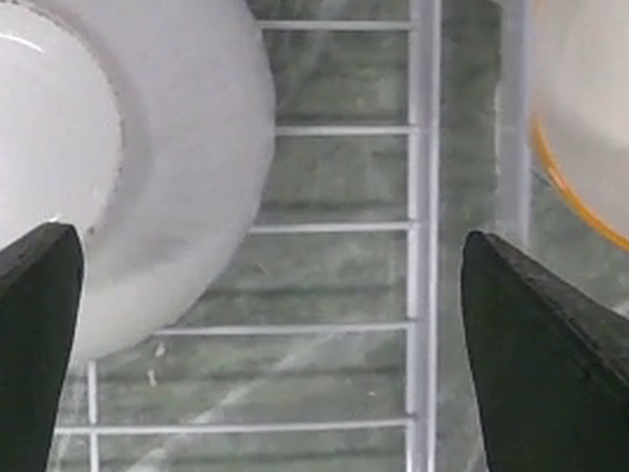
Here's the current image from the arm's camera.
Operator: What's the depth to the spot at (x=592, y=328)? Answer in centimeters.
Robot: 10 centimeters
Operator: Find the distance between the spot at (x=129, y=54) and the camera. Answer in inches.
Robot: 7 inches
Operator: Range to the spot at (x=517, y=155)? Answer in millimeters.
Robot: 181 millimeters
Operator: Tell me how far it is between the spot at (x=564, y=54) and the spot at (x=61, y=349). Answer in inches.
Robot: 8 inches
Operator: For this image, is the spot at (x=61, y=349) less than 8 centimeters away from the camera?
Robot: No
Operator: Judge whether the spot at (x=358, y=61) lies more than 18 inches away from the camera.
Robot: No
